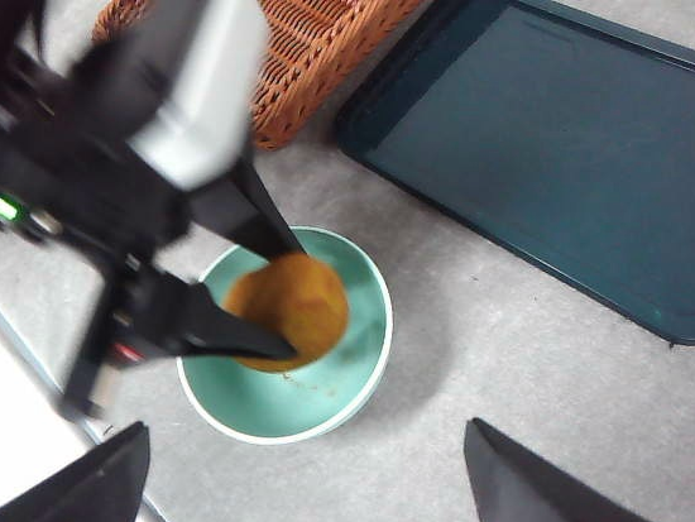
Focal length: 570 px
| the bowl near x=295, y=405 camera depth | 329 mm |
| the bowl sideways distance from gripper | 8 mm left |
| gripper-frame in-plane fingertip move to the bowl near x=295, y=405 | 8 mm left, 103 mm down |
